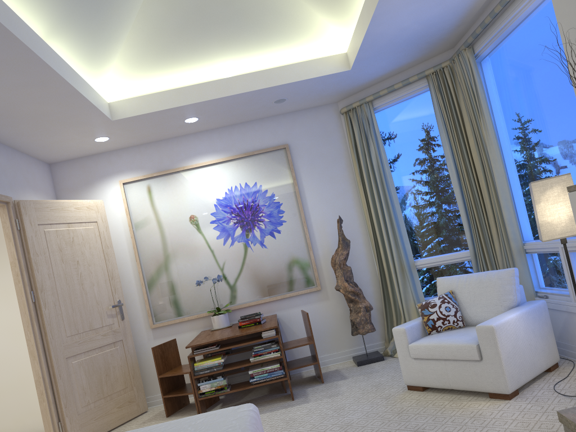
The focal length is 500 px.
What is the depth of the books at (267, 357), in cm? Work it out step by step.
Edges: (249, 360), (281, 353)
True size ≈ 25.7 cm
Apparent size = √((281 - 249)² + (360 - 353)²) = 33 px
Depth = focal length · true size / apparent size = 500 · 25.7 / 33 = 389.4 cm
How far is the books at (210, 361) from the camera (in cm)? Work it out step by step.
Edges: (194, 364), (227, 356)
True size ≈ 27.7 cm
Apparent size = √((227 - 194)² + (364 - 356)²) = 34 px
Depth = focal length · true size / apparent size = 500 · 27.7 / 34 = 407.4 cm
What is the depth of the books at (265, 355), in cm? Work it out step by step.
Edges: (249, 358), (280, 351)
True size ≈ 25.4 cm
Apparent size = √((280 - 249)² + (358 - 351)²) = 32 px
Depth = focal length · true size / apparent size = 500 · 25.4 / 32 = 396.9 cm
